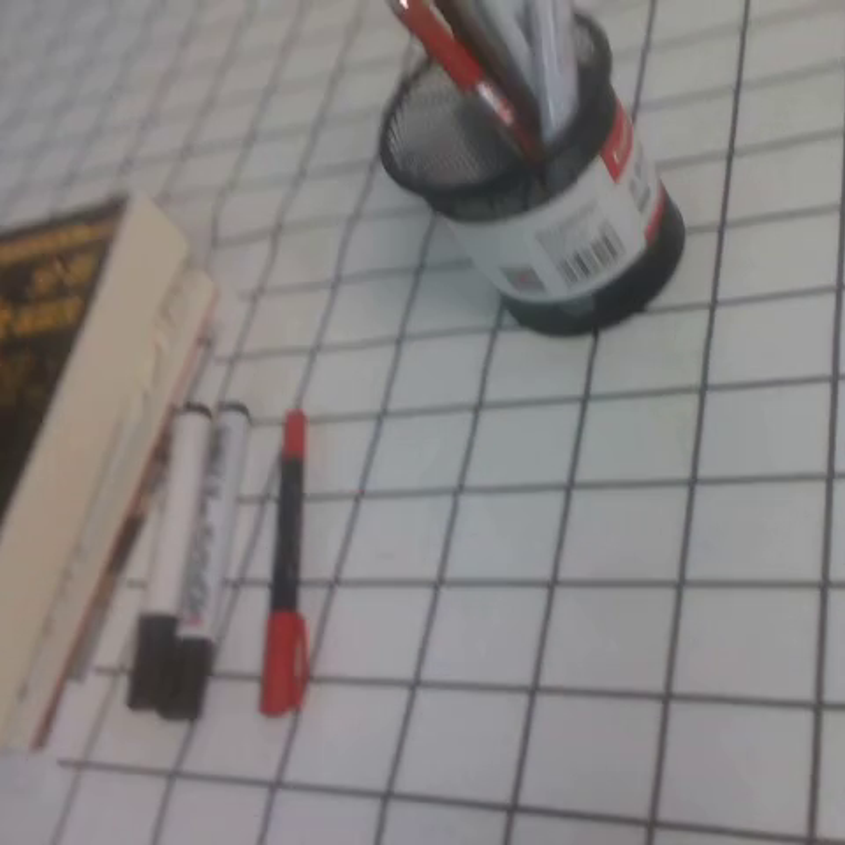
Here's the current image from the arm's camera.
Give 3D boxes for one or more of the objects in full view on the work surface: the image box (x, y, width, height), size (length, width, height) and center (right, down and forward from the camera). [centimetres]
1. black mesh pen holder: [380, 16, 305, 320]; [9.1, 6.9, 9.5]; [4.7, -8.5, 41.6] cm

